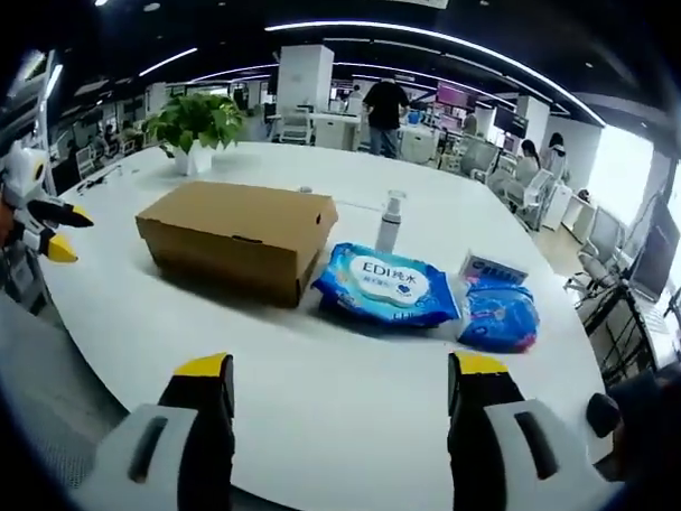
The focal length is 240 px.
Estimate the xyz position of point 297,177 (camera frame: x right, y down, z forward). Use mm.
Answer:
(-134, -241, 696)

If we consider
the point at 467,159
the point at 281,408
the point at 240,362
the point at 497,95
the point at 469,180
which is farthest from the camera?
the point at 497,95

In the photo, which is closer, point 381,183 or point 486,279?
point 486,279

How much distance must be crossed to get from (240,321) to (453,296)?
27.5 cm

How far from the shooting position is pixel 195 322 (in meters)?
0.25

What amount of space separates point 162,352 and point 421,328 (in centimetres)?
32.7

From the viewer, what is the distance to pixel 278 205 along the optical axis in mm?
321

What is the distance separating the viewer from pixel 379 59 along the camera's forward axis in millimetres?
4431

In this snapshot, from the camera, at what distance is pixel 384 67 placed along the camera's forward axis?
459.3 centimetres

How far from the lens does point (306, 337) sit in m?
0.26

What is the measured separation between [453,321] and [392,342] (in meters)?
0.10

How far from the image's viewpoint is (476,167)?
89.43 inches

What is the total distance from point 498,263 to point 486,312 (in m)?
0.10

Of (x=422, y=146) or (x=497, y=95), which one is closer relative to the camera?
(x=422, y=146)

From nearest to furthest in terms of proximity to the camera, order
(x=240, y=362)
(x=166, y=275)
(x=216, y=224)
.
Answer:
(x=240, y=362) → (x=216, y=224) → (x=166, y=275)

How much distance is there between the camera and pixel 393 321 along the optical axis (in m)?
0.26

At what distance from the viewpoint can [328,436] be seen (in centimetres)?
17.1

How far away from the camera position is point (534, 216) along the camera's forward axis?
94.85 inches

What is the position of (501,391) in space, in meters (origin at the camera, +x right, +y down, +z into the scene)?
(0.061, 0.052, 0.063)

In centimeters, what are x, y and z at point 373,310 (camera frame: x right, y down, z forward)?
(3.8, 6.4, 26.5)

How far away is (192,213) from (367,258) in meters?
0.26

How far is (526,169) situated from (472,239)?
102.48 inches

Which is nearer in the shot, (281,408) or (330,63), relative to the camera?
(281,408)
